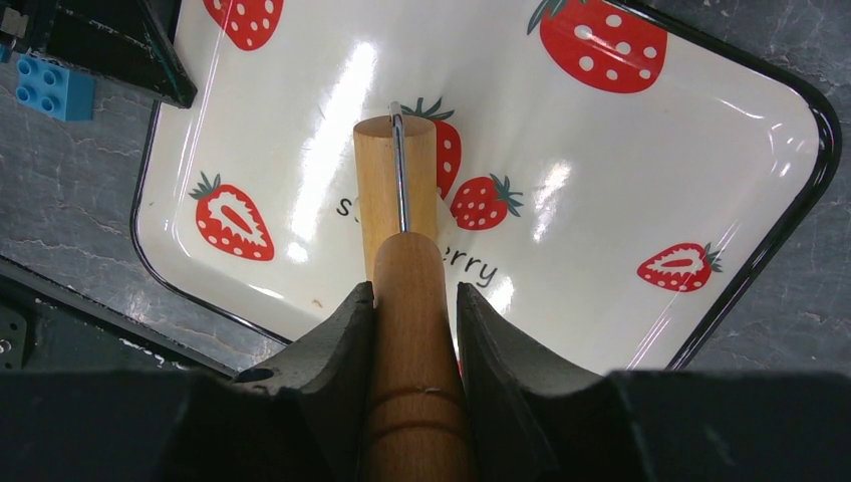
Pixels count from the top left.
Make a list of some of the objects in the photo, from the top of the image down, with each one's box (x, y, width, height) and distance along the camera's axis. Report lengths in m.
- white strawberry tray: [134, 0, 706, 373], 0.245 m
- wooden cylinder: [354, 115, 83, 166], 0.201 m
- wooden cylinder: [361, 233, 117, 248], 0.097 m

